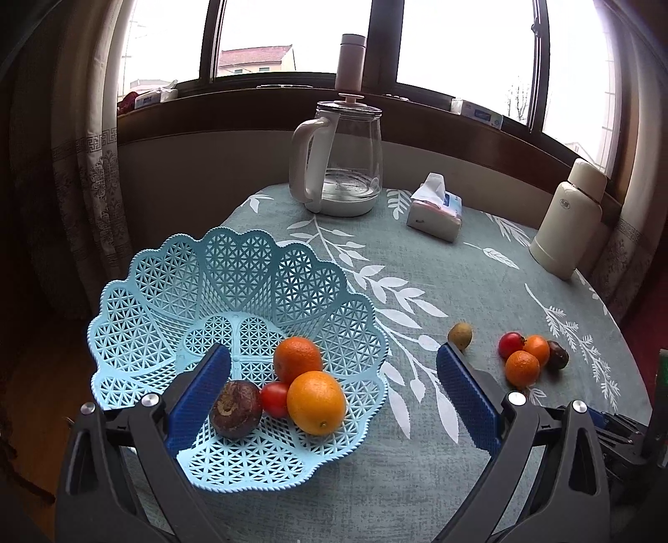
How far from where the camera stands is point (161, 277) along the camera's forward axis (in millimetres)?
190

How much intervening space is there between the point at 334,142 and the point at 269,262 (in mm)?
235

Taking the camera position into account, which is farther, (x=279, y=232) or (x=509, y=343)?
(x=279, y=232)

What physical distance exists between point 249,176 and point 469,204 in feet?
1.99

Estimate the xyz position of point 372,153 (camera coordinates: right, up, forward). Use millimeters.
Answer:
(69, 202, 397)

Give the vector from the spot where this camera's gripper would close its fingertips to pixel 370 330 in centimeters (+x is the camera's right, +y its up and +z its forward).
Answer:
(3.1, -0.9, 6.8)

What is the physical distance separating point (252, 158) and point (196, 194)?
0.22 meters

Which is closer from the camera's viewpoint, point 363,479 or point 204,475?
point 204,475

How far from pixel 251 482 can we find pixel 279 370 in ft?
0.29

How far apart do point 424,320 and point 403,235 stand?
174 mm

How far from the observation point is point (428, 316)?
0.27 meters

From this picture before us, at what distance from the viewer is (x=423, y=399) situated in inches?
7.47

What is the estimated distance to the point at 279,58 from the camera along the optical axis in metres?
0.57

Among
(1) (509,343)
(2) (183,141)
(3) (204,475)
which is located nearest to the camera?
(3) (204,475)

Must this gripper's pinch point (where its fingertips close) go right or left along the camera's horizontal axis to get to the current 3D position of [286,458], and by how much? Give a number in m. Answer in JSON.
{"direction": "left", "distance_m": 0.027}

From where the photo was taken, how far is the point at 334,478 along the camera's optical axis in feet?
0.43

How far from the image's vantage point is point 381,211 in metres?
0.47

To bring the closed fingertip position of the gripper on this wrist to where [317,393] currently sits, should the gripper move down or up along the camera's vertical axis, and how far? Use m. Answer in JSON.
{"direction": "down", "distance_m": 0.034}

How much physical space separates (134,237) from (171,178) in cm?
32.7

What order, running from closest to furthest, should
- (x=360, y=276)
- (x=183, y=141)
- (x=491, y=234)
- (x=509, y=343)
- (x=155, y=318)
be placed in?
(x=155, y=318) < (x=509, y=343) < (x=360, y=276) < (x=491, y=234) < (x=183, y=141)

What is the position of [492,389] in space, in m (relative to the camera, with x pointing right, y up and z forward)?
(0.057, -0.041, 0.071)

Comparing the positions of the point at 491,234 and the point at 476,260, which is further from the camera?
the point at 491,234

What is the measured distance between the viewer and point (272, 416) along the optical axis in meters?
0.15

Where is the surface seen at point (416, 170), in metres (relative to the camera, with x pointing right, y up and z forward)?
(0.216, 0.264, 0.593)

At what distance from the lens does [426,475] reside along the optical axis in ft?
0.44

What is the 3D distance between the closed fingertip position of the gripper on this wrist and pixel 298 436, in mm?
78

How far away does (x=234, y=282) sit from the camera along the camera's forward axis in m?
0.24
